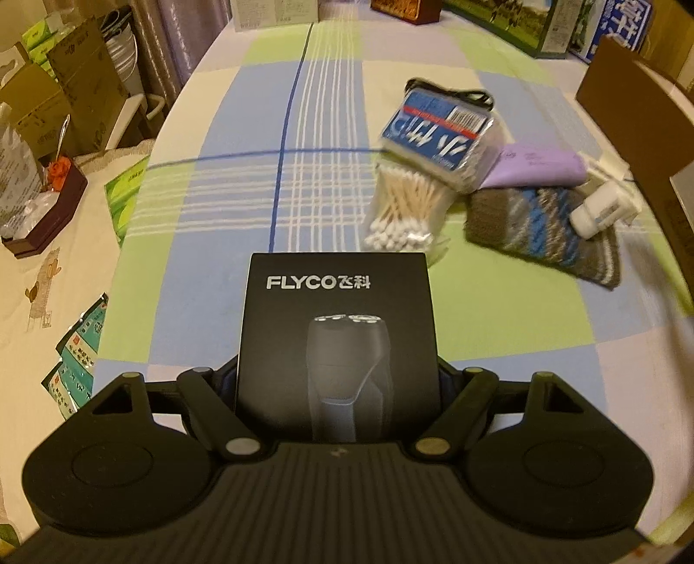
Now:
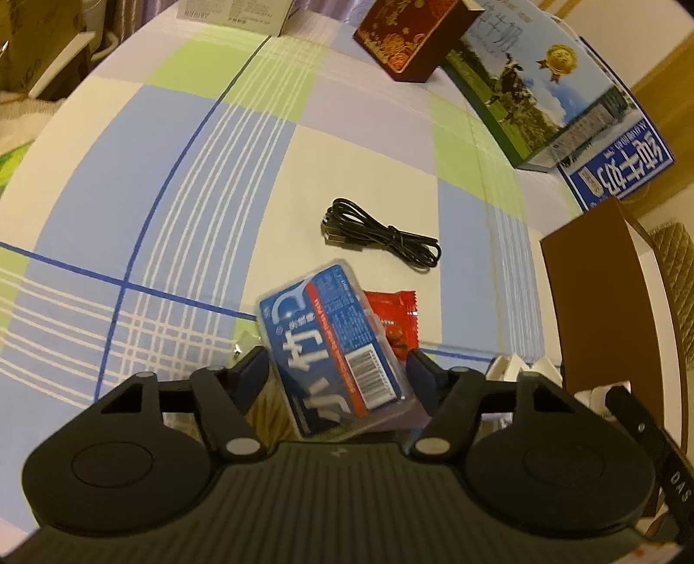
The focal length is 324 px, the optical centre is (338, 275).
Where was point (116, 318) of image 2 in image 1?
[280, 170]
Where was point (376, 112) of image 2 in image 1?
[412, 44]
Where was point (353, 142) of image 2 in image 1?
[405, 61]
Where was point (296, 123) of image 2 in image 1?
[361, 60]
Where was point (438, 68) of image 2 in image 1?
[443, 10]
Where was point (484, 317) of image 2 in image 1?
[548, 140]
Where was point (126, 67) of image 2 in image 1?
[219, 62]
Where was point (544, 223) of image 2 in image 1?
[575, 89]
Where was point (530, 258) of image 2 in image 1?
[569, 106]
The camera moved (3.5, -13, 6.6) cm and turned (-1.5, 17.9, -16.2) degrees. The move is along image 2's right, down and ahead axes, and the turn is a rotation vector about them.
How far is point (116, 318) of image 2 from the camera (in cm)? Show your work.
Match in image 1: (280, 170)
Lens distortion: too large to triangulate
Depth by eye: about 14.8 cm
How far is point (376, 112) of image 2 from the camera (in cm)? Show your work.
Match in image 1: (412, 44)
Lens distortion: too large to triangulate
Depth by eye: about 30.3 cm
